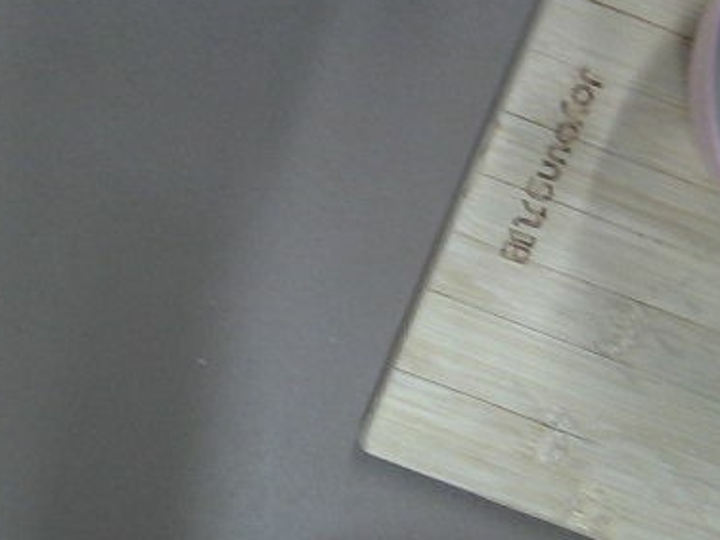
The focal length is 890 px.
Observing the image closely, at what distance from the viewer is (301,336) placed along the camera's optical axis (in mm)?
331

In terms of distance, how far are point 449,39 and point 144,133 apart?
0.378 ft

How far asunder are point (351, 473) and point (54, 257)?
0.139 metres

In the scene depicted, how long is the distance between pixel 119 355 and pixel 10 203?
70 mm

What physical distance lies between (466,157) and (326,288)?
0.229 feet

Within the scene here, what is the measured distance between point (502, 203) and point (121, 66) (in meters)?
0.146

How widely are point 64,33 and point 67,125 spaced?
0.109ft

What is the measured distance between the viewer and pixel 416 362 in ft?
1.054

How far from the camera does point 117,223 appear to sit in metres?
0.323

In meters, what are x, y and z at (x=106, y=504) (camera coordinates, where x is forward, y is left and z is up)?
(0.336, 0.098, -0.091)

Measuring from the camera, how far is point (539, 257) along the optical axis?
31.8 cm

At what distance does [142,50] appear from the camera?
31.6 centimetres

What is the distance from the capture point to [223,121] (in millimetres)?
320

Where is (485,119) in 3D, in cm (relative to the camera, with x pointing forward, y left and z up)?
(32.5, -4.5, 5.4)

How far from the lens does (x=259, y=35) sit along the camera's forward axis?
0.317m

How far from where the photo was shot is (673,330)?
0.324 metres

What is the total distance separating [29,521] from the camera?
0.335 meters

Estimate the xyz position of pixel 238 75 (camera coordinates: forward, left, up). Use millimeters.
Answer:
(319, 44, 71)
